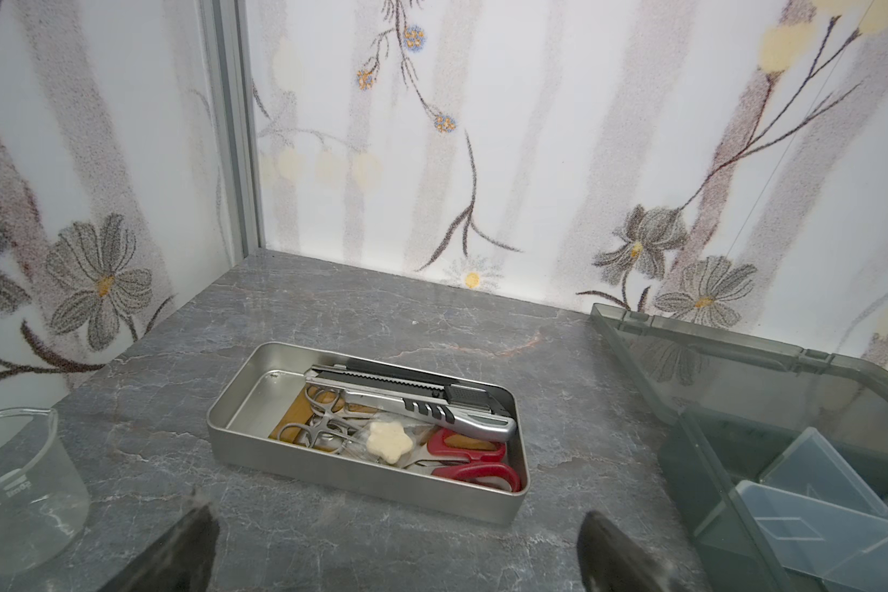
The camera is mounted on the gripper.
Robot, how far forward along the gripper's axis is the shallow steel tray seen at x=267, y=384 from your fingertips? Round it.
16 cm
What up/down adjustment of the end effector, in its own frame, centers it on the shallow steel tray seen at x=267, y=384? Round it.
8 cm down
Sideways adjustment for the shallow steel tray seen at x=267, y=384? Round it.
9 cm to the left
